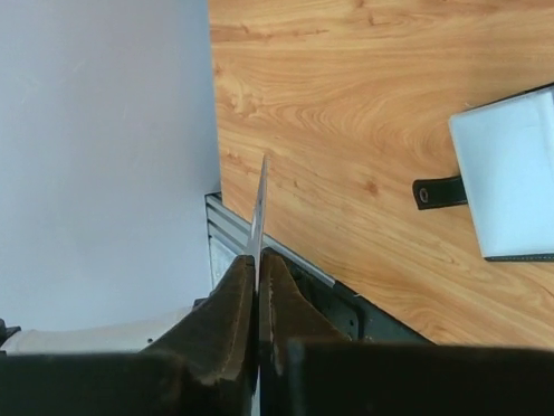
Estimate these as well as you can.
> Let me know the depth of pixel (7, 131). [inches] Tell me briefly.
Depth: 24.6 inches.
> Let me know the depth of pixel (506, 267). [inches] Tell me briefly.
Depth: 13.0 inches.
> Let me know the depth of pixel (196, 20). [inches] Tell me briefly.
Depth: 27.7 inches.
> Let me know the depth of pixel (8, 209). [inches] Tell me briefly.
Depth: 25.7 inches.
